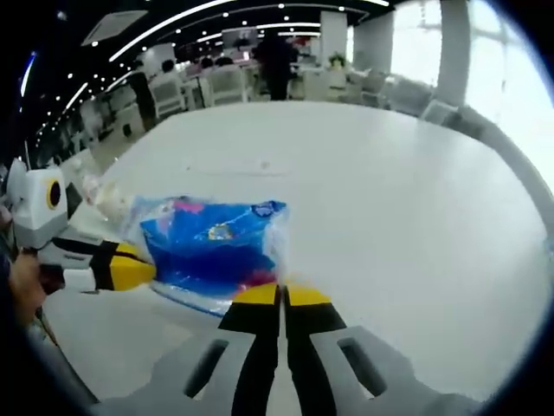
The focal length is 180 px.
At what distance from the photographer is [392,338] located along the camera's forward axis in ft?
0.475

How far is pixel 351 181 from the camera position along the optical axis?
34.4 cm

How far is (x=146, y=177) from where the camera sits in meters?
0.417

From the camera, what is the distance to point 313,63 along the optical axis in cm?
392.5

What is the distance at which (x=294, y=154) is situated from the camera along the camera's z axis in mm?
422

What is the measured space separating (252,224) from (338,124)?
55.3cm

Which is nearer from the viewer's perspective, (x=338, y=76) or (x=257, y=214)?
(x=257, y=214)

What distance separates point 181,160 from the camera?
17.83 inches

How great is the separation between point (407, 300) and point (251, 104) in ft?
3.016

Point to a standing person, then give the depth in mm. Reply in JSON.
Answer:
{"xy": [277, 55], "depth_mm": 1780}

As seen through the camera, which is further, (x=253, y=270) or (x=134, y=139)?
(x=134, y=139)

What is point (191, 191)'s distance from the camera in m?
0.351

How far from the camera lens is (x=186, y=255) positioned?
0.126 m

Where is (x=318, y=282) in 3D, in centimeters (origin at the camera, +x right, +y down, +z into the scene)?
(4.7, 9.8, 21.2)

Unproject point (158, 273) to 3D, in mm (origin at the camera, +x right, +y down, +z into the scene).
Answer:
(-115, 65, 137)

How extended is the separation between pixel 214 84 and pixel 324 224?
243.8cm

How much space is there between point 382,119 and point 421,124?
0.884 ft

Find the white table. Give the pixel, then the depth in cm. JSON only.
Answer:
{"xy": [389, 191], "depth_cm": 32.0}

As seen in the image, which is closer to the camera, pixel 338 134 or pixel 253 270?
pixel 253 270
